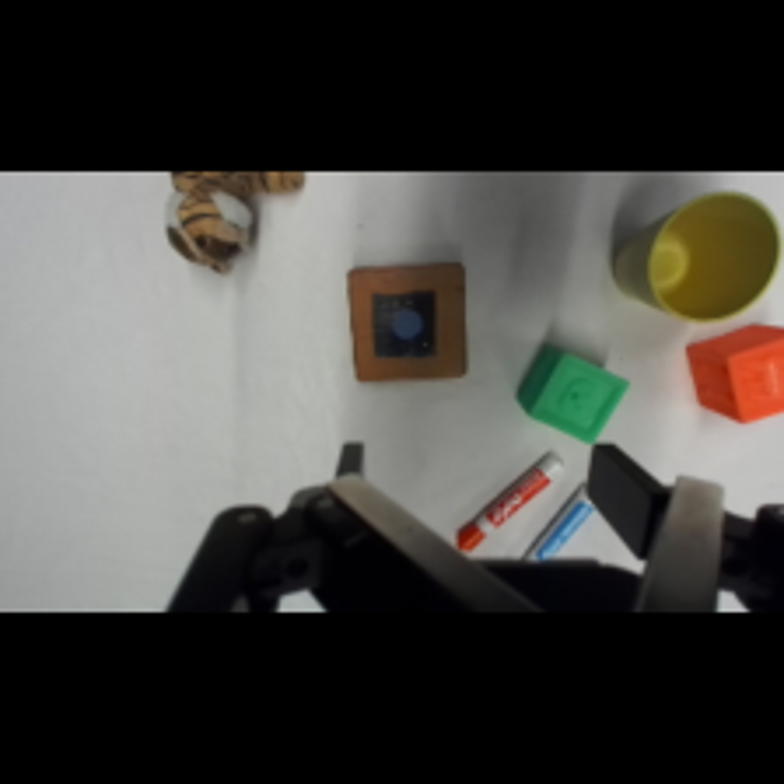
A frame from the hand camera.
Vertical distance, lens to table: 14.5 in
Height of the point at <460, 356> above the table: 1.4 in
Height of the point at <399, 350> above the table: 1.4 in
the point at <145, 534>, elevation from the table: 0.0 in
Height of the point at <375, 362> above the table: 1.4 in
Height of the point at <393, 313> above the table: 1.4 in
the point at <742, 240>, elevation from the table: 1.8 in
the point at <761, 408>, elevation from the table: 1.9 in
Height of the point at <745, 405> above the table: 1.9 in
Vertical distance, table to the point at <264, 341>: 0.0 in
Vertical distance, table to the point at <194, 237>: 2.1 in
